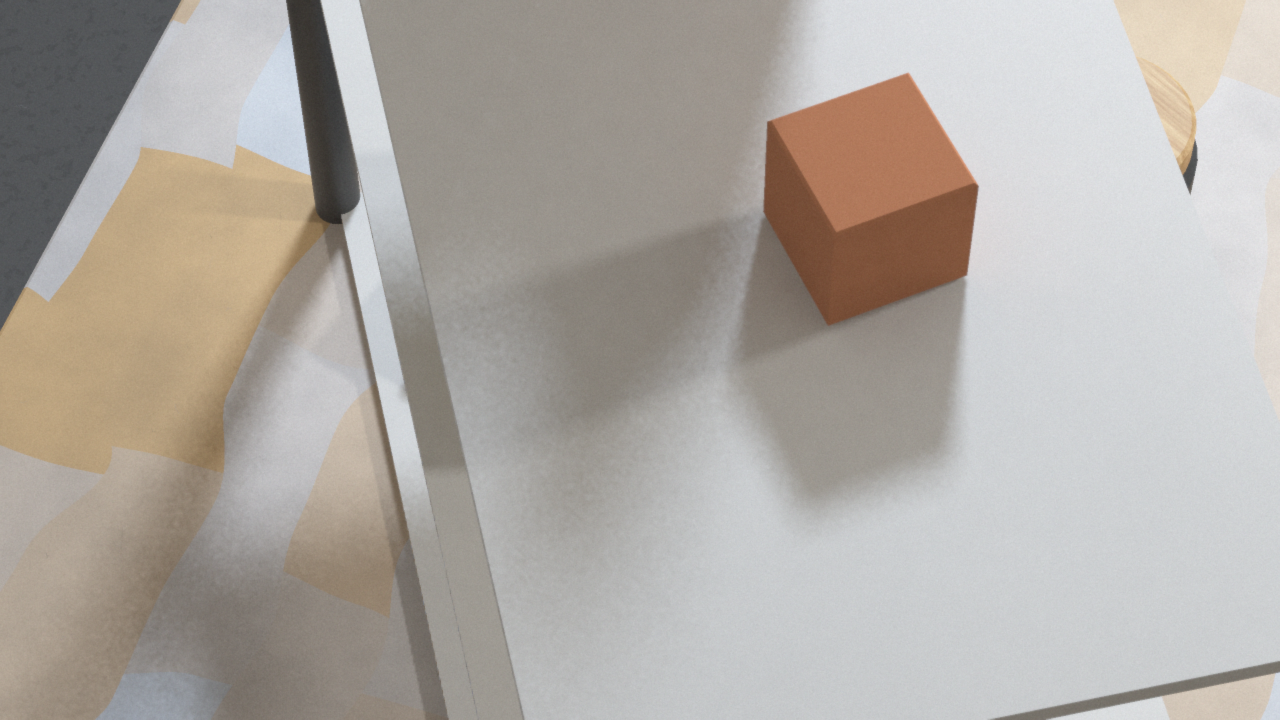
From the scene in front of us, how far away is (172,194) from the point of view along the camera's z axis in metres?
1.351

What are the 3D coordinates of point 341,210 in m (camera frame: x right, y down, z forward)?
(-0.120, -0.060, 1.335)

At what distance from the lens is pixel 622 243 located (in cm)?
87.2

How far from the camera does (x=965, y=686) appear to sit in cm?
79.7

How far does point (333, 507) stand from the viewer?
1.267 meters

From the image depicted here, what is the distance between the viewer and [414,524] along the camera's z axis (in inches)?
49.42

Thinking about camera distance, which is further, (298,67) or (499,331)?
(298,67)

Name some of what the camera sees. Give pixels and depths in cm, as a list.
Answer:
- cube (869, 198): 82.9 cm

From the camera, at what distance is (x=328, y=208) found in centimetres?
133.4

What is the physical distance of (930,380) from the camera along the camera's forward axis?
33.34 inches

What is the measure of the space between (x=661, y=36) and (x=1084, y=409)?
6.38 inches

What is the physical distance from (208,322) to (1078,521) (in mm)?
568

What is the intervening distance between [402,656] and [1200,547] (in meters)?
0.474

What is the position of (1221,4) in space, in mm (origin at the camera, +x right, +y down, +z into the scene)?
(245, -150, 1405)

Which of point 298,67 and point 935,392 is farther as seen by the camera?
point 298,67

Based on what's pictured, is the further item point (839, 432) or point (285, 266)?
point (285, 266)

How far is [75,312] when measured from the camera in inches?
51.91

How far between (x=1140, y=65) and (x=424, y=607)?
0.334m
